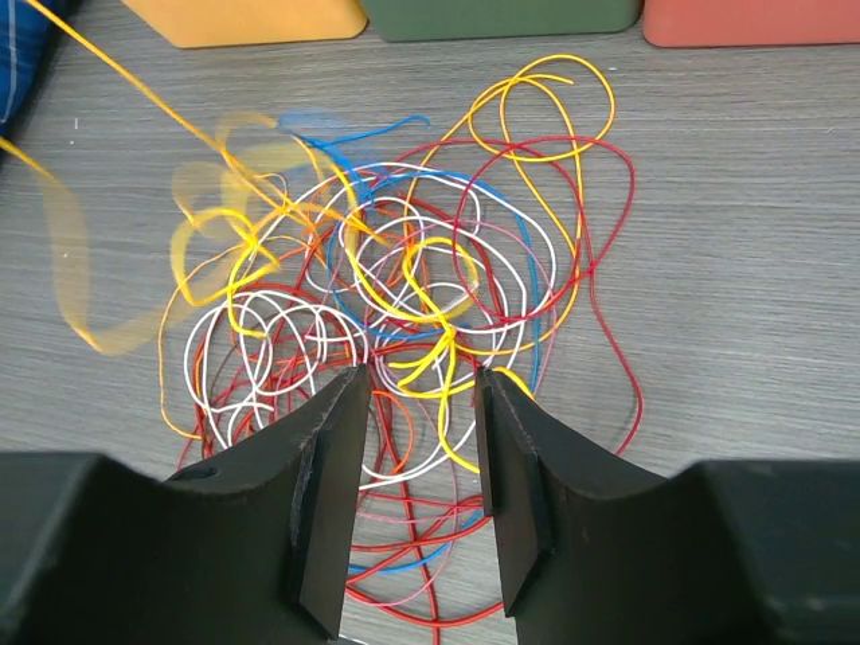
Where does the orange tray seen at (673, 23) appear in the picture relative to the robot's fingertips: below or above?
Above.
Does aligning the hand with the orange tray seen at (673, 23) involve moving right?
Yes.
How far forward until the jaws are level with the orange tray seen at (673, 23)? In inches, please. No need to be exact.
9 inches.
